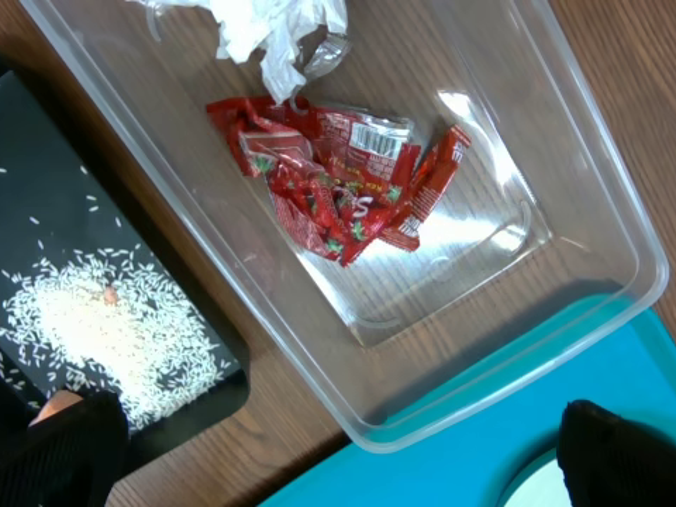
Lateral shift needed to align the end effector with the white tissue? No need to be exact.
Answer:
left: 4 cm
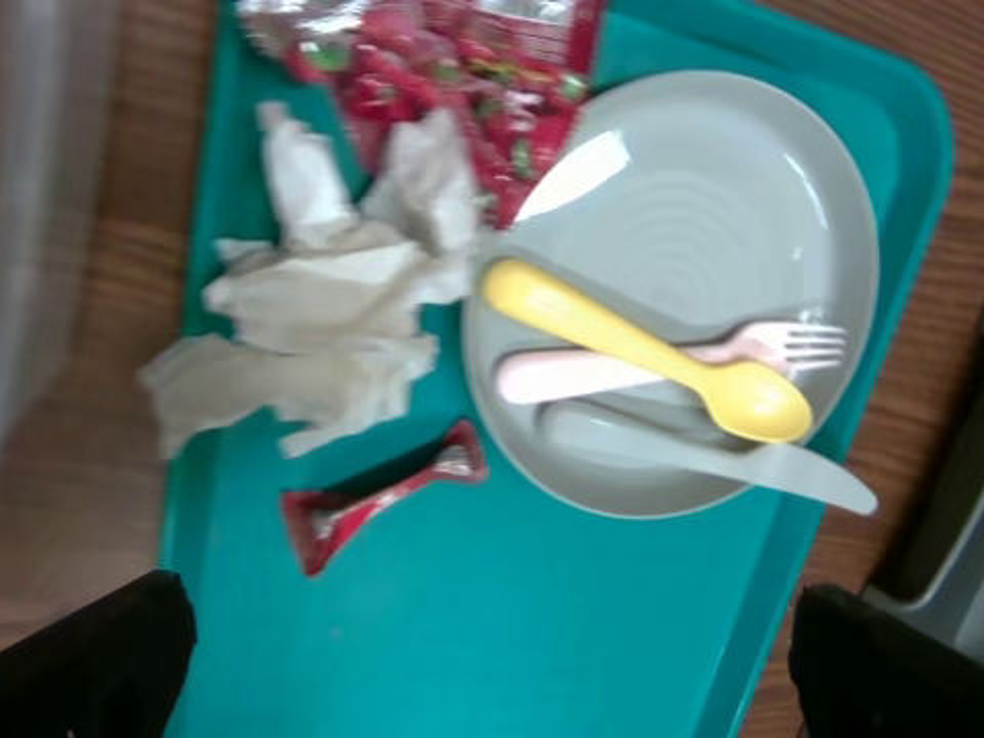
Lateral shift needed to align the end effector with the white napkin located at (320, 296)? No need to be exact.
Answer:
left: 5 cm
